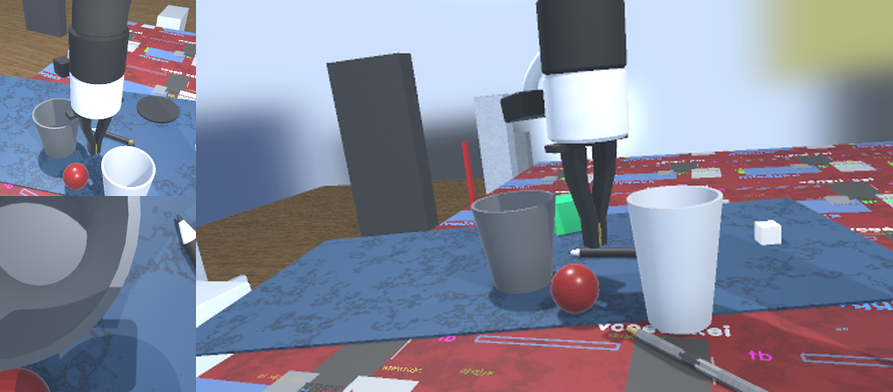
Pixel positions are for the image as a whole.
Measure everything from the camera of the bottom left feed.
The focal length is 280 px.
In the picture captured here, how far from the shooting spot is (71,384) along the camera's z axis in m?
0.165

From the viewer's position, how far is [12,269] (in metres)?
0.152

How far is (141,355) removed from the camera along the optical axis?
0.537 ft

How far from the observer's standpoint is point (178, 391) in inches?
6.57

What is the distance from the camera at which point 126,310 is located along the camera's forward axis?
0.524 feet

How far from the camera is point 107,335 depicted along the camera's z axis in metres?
0.162

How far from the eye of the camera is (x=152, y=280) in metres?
0.158

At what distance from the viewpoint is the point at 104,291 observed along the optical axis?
7.6cm

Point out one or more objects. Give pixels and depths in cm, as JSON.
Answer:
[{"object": "cup", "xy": [17, 241], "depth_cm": 15.0}]

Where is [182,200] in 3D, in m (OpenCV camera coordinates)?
(0.044, -0.049, 0.152)

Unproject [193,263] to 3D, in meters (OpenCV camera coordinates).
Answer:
(0.050, -0.016, 0.151)
